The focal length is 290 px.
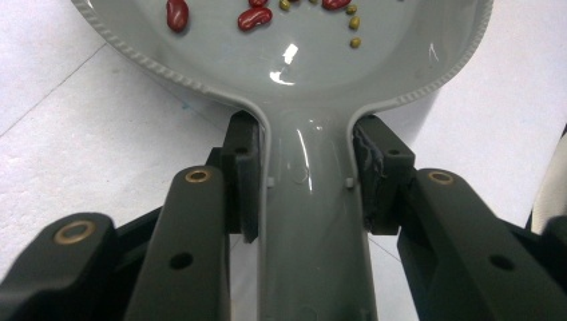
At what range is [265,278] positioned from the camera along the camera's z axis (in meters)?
0.073

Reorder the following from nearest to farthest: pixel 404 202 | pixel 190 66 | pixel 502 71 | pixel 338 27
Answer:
pixel 404 202
pixel 190 66
pixel 338 27
pixel 502 71

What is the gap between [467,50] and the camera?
0.105 meters

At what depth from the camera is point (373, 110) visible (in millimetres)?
97

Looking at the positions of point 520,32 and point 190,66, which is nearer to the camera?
point 190,66

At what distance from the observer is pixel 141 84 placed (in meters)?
0.118

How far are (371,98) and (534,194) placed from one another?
10.4 centimetres

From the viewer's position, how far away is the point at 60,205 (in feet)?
0.334

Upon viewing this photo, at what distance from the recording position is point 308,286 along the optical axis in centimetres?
7.1

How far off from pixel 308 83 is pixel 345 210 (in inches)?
2.40

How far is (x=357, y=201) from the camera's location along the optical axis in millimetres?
81

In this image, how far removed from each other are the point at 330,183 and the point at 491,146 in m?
0.110

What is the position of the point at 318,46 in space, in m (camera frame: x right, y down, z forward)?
(0.016, -0.049, 0.126)

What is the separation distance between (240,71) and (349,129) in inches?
2.02

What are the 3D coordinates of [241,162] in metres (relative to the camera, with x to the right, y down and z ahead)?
(-0.010, 0.001, 0.074)

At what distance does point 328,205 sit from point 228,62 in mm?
71

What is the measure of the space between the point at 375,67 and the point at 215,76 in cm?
6.9

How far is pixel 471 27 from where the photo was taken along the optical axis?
11.0 cm

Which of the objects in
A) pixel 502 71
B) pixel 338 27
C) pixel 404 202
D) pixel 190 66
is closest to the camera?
pixel 404 202

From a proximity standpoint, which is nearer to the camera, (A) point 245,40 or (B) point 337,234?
(B) point 337,234

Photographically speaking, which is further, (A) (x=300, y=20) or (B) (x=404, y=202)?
(A) (x=300, y=20)

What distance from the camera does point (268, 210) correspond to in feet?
0.263

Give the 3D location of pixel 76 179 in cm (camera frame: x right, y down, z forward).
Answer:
(-7.5, 0.7, 10.5)
